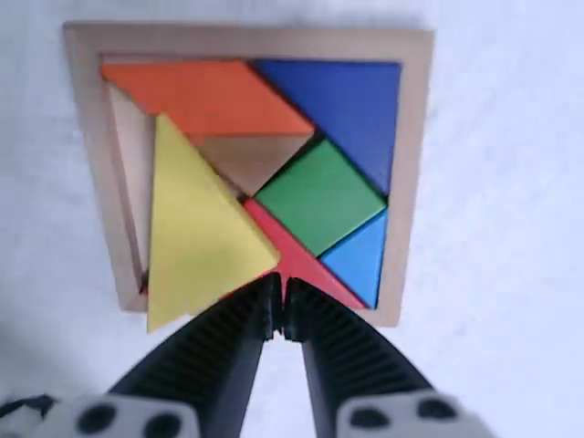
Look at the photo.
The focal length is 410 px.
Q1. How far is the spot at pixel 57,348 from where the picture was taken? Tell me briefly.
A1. Maybe 20.6 cm.

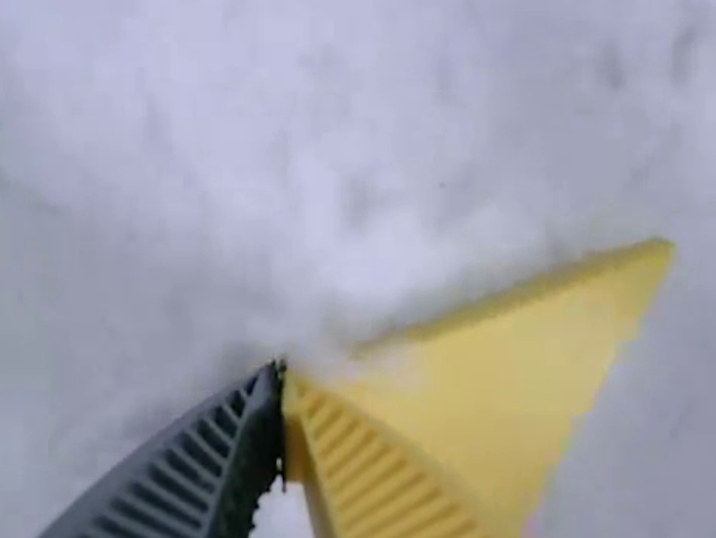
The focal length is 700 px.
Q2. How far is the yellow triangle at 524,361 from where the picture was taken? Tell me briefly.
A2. Maybe 12.1 cm.

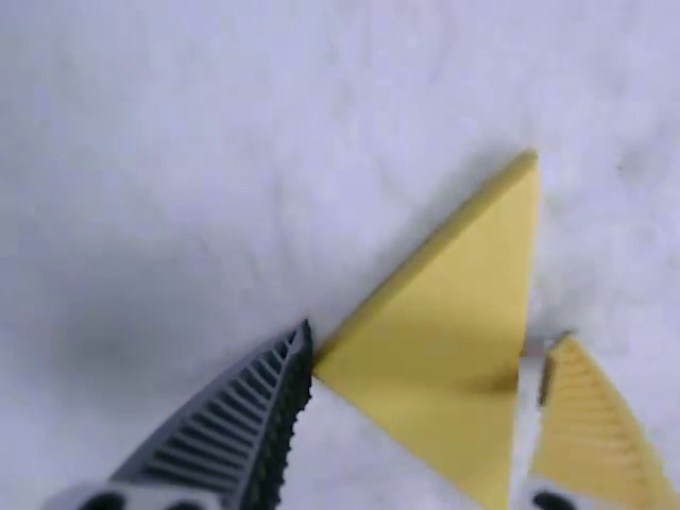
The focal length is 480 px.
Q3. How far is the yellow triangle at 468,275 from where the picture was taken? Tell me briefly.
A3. Maybe 10.4 cm.

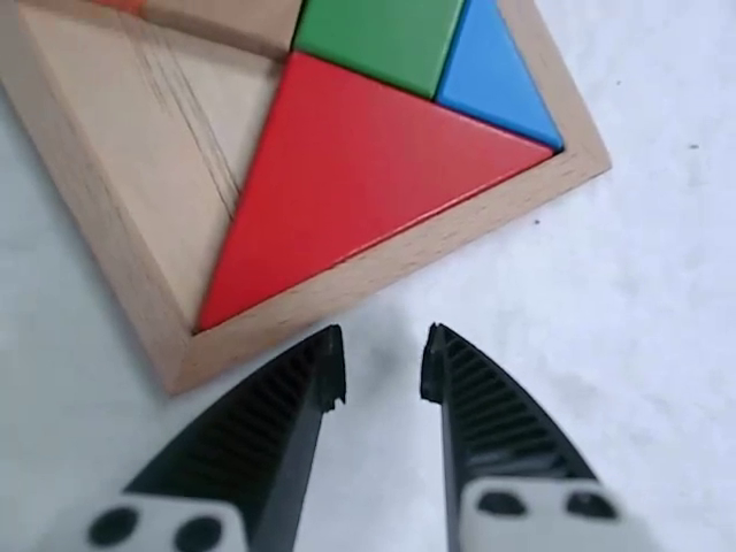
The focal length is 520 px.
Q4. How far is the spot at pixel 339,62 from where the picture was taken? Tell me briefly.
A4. Maybe 11.6 cm.

